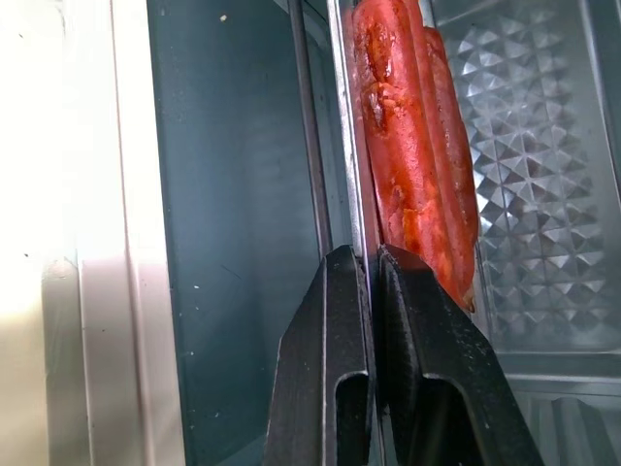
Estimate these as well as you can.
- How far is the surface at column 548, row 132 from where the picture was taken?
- approximately 19.1 cm
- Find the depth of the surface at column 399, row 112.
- approximately 10.4 cm
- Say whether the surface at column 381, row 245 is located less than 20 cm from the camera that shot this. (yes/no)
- yes
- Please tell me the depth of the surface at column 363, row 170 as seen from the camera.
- approximately 10.3 cm
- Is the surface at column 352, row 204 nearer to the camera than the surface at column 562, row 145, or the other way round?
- the surface at column 352, row 204
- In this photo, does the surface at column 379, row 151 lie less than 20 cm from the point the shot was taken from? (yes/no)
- yes
